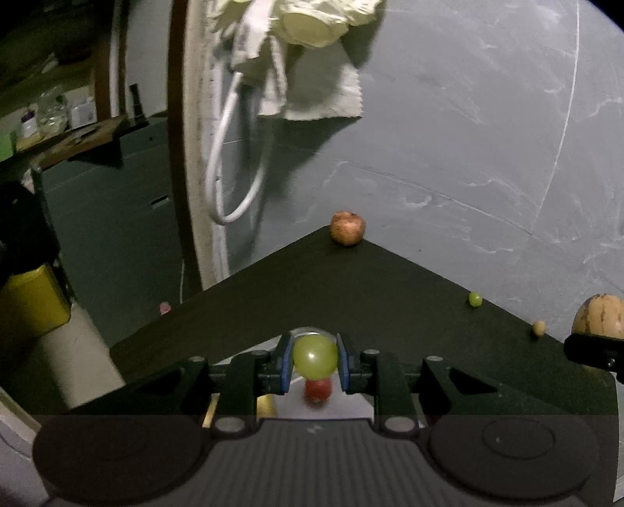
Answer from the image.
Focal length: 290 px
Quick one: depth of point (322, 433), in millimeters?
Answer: 57 mm
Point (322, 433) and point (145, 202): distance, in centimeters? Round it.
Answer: 103 cm
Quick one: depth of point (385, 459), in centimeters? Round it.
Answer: 5 cm
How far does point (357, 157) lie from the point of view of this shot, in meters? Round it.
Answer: 0.50 m
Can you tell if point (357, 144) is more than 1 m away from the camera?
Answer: no
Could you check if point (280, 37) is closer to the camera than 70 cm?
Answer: yes
